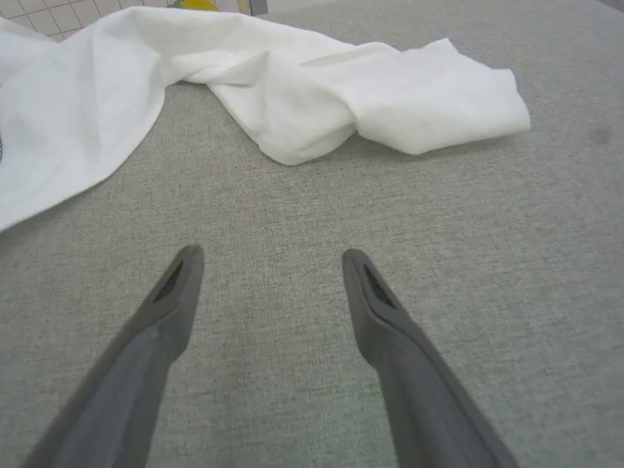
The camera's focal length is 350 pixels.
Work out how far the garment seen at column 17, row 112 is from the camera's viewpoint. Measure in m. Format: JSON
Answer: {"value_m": 0.172}
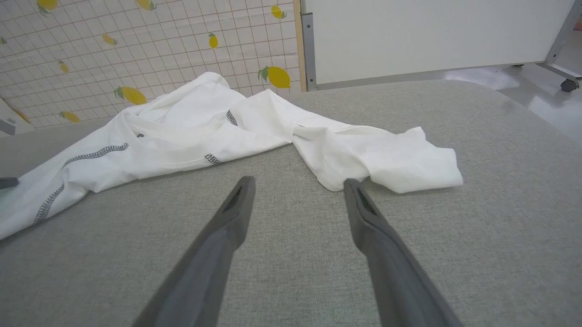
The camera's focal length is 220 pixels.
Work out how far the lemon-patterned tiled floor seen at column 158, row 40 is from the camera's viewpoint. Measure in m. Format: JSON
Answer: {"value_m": 0.764}
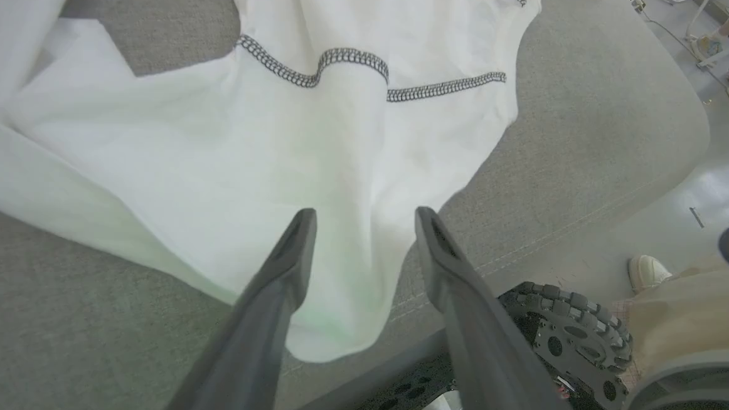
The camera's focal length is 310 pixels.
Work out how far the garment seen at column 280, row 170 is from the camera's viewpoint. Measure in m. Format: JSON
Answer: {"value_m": 0.146}
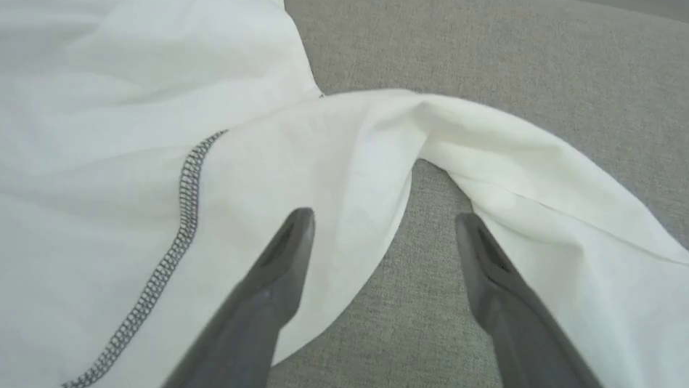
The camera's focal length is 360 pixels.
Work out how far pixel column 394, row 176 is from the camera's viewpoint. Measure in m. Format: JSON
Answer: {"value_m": 0.140}
